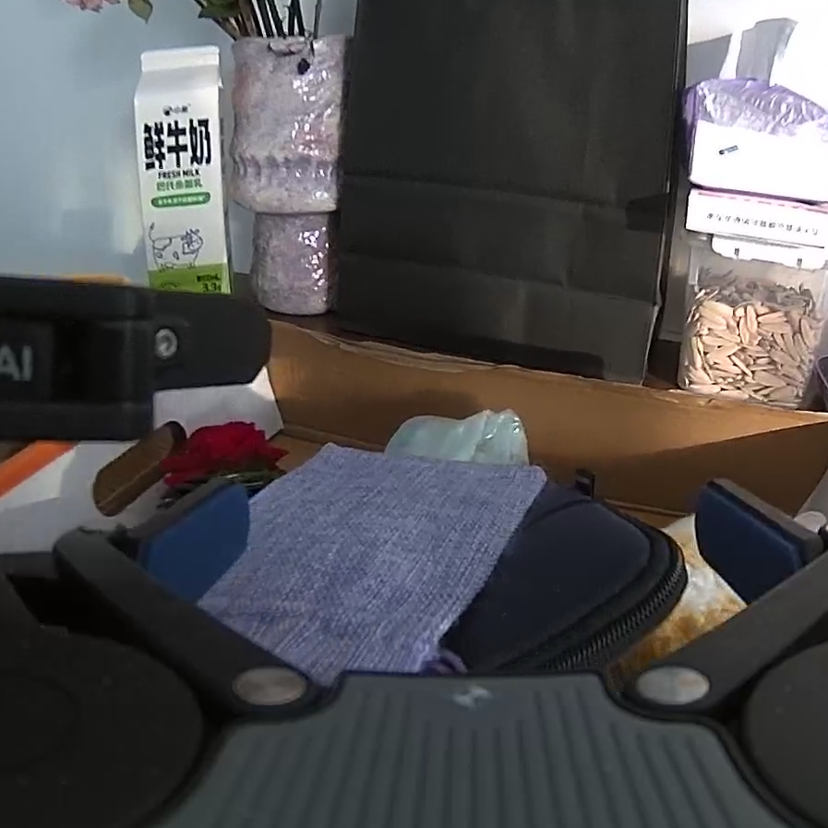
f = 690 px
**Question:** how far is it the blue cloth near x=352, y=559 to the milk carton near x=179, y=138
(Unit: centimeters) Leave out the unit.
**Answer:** 44.1

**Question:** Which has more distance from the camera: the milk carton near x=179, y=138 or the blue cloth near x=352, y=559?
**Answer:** milk carton

